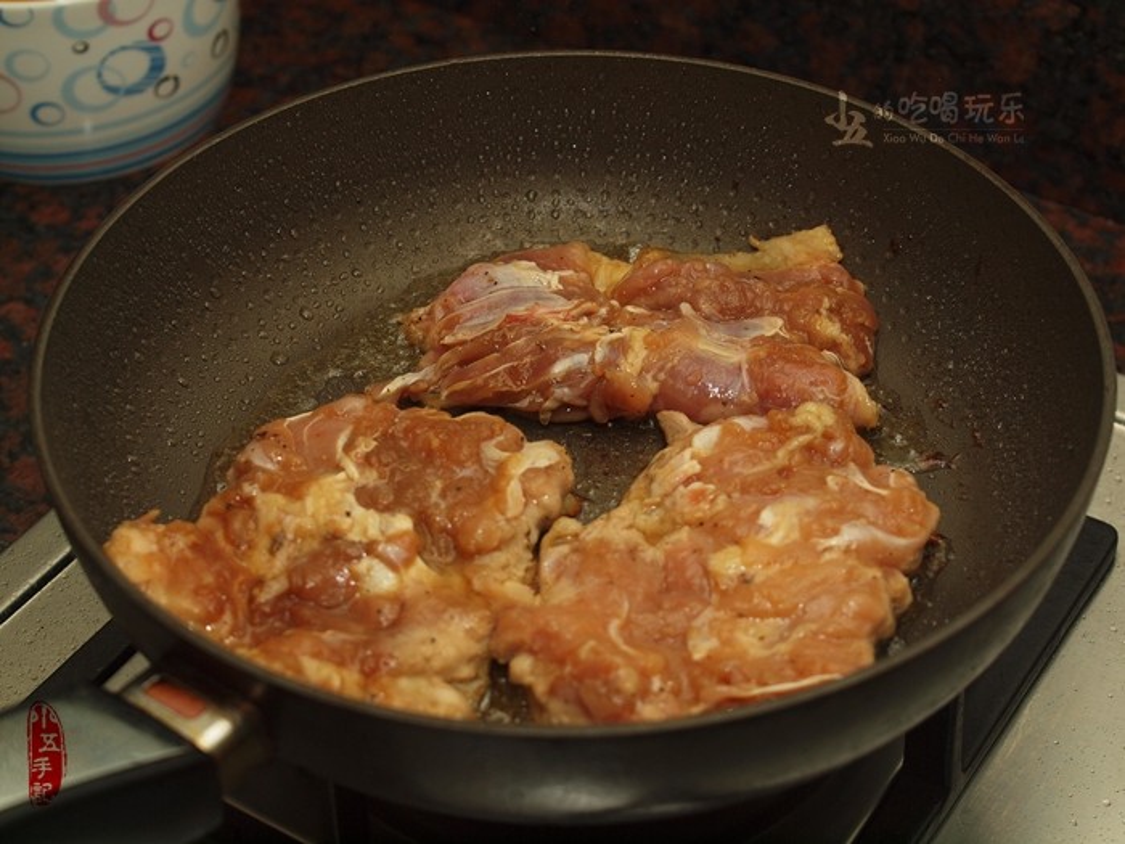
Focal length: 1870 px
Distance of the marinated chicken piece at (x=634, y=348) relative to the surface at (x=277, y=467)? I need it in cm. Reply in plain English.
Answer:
Estimated: 9.7 cm.
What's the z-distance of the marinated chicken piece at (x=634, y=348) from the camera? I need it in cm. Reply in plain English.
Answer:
I'd estimate 48.6 cm.
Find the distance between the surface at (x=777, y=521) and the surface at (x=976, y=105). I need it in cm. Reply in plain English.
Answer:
About 22.4 cm.
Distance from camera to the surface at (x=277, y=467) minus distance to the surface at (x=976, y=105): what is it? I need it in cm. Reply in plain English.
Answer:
-14.5 cm.
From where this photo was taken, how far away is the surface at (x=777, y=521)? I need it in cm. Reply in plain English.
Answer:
Somewhere near 43.9 cm.
